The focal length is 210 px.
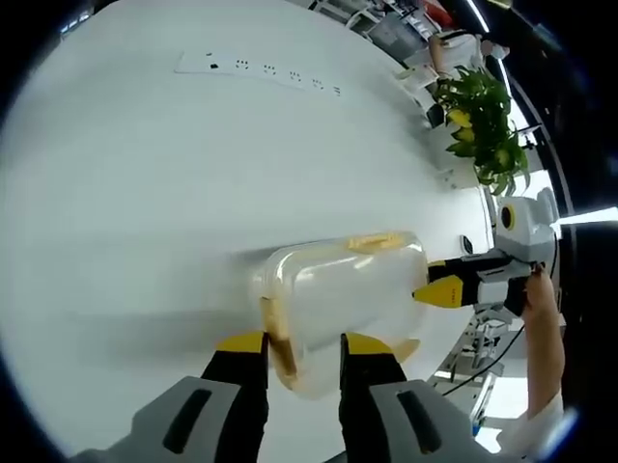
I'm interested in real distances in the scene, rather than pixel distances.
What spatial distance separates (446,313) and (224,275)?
50.2 cm

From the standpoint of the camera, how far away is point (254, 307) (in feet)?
0.582

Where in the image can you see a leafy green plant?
(482, 121)

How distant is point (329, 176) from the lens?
25.0cm

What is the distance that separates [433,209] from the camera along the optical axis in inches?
16.12

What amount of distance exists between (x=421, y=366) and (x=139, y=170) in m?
0.548

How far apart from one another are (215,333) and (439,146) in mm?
656

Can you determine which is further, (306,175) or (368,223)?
(368,223)

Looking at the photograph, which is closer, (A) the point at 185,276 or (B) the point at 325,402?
(A) the point at 185,276

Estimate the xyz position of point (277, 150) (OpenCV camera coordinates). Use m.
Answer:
(-0.032, -0.100, 0.216)

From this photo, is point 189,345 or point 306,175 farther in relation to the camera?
point 306,175

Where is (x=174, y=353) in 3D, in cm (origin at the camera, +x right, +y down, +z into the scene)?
(-11.5, 10.0, 13.0)

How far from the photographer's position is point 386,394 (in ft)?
0.168

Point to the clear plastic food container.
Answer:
(338, 299)

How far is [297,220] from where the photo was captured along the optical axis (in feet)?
0.709

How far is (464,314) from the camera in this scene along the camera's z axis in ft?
1.606

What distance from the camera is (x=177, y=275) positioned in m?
0.146

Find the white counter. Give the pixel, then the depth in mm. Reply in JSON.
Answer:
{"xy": [164, 183], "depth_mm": 149}

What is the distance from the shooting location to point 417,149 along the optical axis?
43.1 centimetres

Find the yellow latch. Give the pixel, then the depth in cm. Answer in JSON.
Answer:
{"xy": [277, 333], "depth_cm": 11.0}

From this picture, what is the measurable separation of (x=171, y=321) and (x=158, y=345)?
1.11 inches
